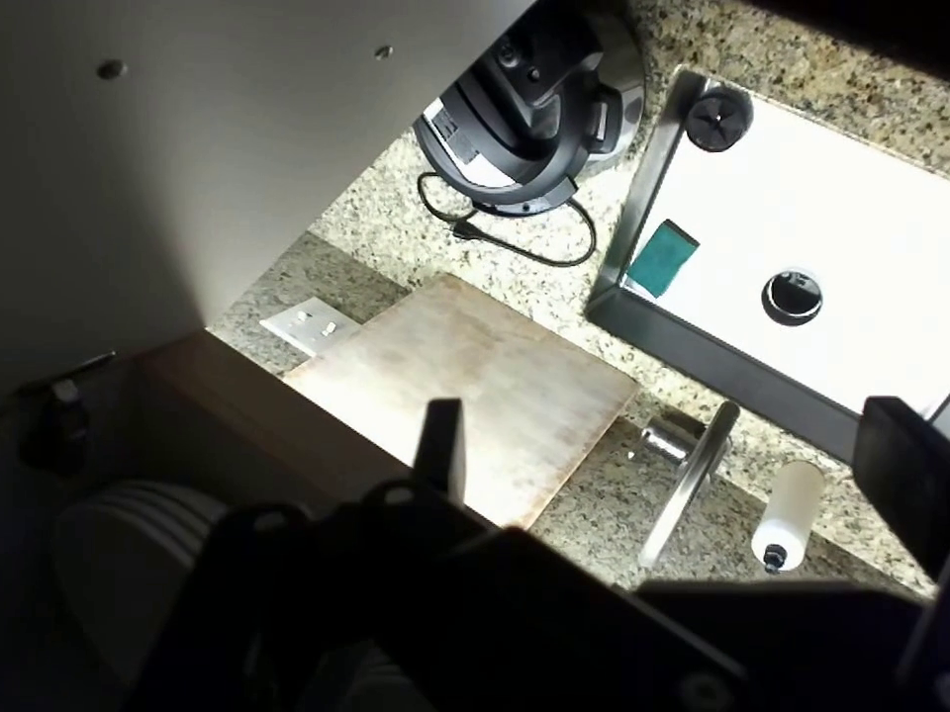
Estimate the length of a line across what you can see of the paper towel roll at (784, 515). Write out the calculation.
True size ≈ 6.1 cm
Edges: (765, 510), (811, 523)
Size in the image = √((811 − 765)² + (523 − 510)²) = 48 px
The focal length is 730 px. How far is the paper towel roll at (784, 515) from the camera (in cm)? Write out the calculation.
Distance = focal length × true size / size in the image = 730 × 6.1 / 48 = 92.8 cm
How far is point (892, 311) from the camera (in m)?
1.071
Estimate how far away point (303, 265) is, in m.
1.274
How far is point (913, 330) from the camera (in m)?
1.066
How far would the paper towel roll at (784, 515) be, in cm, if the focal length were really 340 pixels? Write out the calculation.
Distance = focal length × true size / size in the image = 340 × 6.1 / 48 = 43.2 cm
